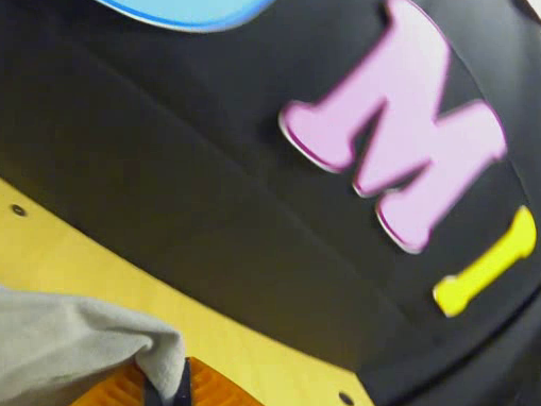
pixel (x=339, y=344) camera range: 29 inches
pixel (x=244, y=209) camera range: 19 inches
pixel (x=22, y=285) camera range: 12 inches
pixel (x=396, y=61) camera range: 16 inches
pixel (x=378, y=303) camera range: 26 inches
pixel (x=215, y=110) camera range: 16 inches
